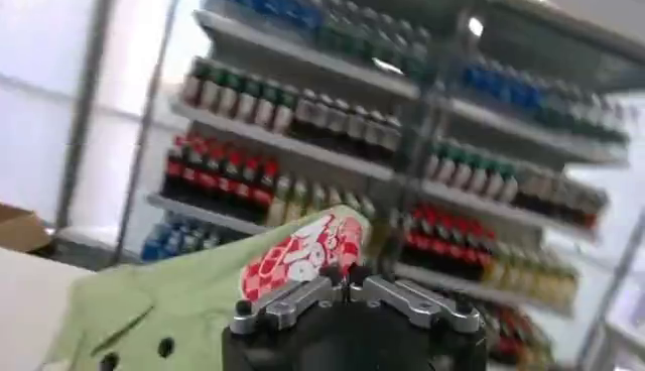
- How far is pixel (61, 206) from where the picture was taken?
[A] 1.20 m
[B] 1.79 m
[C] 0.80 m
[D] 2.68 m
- [B] 1.79 m
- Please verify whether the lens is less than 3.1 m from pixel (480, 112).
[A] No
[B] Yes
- [B] Yes
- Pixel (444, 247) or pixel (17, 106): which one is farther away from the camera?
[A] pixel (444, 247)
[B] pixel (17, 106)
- [B] pixel (17, 106)
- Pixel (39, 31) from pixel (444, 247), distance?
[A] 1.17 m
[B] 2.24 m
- [B] 2.24 m
